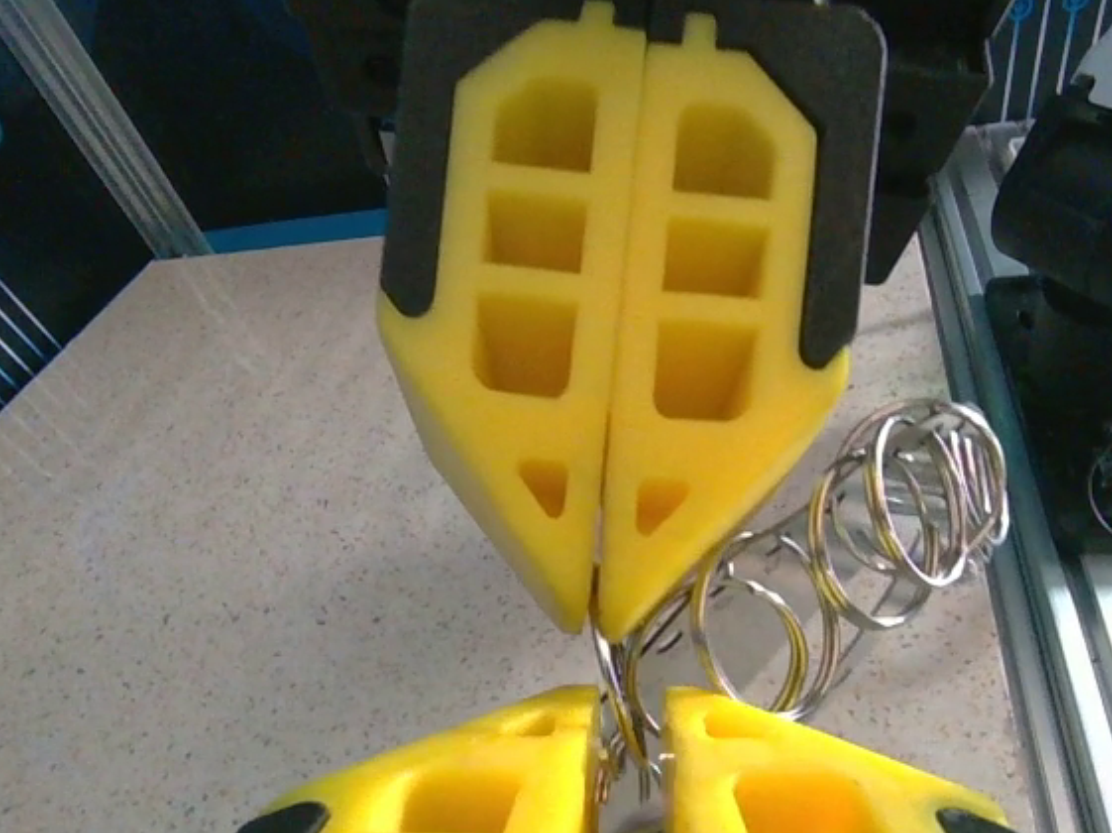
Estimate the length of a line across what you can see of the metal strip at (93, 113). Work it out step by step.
True span ~ 5.1 cm
Opposite edges: (68, 130), (116, 98)
Apparent span = sqrt((116 - 68)**2 + (130 - 98)**2) = 58 px
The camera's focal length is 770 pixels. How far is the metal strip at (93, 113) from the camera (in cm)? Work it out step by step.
Depth = focal length * true span / apparent span = 770 * 5.1 / 58 = 67.7 cm
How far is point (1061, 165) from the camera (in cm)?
30.9
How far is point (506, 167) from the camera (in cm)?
8.0
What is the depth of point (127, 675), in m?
0.396
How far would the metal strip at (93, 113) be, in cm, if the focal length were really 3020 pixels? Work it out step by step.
Depth = focal length * true span / apparent span = 3020 * 5.1 / 58 = 265.6 cm
